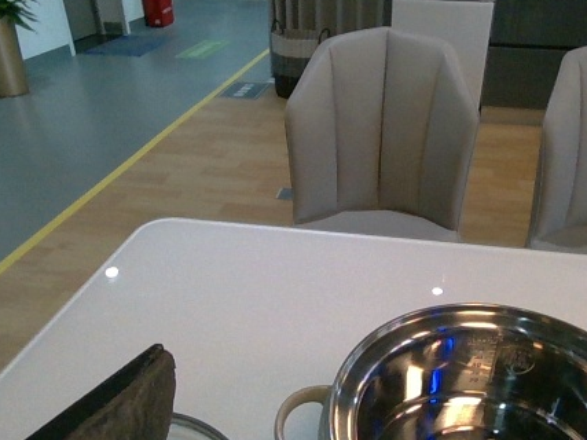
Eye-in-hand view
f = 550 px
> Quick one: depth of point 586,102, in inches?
About 49.9 in.
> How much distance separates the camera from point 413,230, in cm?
142.6 cm.
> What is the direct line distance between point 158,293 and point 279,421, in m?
It comes to 0.409 m.
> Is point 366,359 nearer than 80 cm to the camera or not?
Yep.
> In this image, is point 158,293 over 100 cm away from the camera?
Nope.
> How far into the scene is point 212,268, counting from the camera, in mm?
788 mm from the camera.
